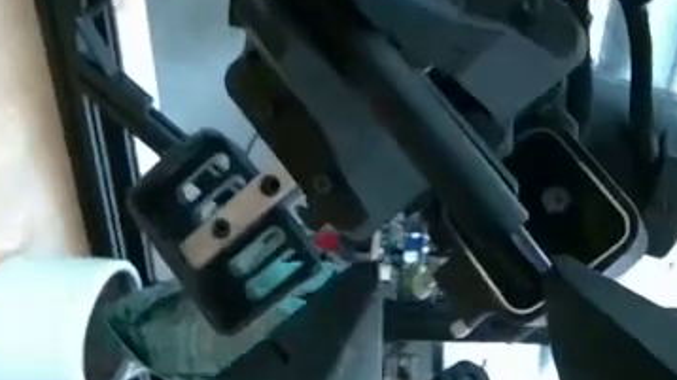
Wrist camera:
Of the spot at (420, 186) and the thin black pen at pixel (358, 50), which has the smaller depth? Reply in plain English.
Of the spot at (420, 186) and the thin black pen at pixel (358, 50), the lower depth value goes to the thin black pen at pixel (358, 50).
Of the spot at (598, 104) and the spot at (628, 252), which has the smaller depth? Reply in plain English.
Of the spot at (598, 104) and the spot at (628, 252), the lower depth value goes to the spot at (628, 252).
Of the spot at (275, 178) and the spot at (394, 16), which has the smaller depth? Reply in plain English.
Of the spot at (275, 178) and the spot at (394, 16), the lower depth value goes to the spot at (394, 16).
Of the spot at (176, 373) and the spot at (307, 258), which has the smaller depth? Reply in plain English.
Of the spot at (176, 373) and the spot at (307, 258), the lower depth value goes to the spot at (307, 258).
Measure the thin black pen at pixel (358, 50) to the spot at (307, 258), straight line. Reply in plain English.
From the thin black pen at pixel (358, 50) to the spot at (307, 258) it is 79 mm.
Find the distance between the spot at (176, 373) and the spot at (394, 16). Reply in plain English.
Measured point to point, the spot at (176, 373) and the spot at (394, 16) are 335 mm apart.
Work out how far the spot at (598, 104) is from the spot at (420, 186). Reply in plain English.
Measured in 3D, the distance from the spot at (598, 104) to the spot at (420, 186) is 110 mm.
